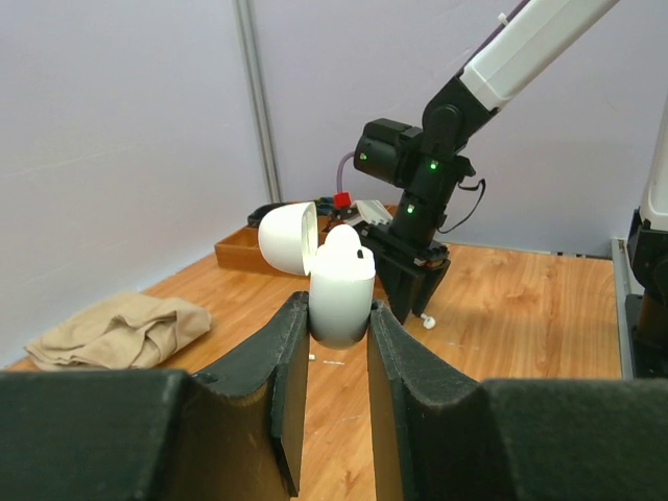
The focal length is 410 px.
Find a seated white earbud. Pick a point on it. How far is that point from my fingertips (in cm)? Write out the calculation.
Where the fingertips would meet: pixel (338, 305), depth ≈ 14.9 cm
Seated white earbud: pixel (341, 266), depth ≈ 12.2 cm
Ahead = object depth − fingertip depth = 12.2 − 14.9 = -2.7 cm
Right of the fingertips ≈ 0.1 cm
Down from the fingertips ≈ -1.5 cm
Distance = √(ahead² + right² + down²) = √((-2.7)² + 0.1² + (-1.5)²) = 3.1 cm
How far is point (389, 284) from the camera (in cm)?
51.9
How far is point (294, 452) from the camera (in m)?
0.102
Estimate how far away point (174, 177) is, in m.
0.781
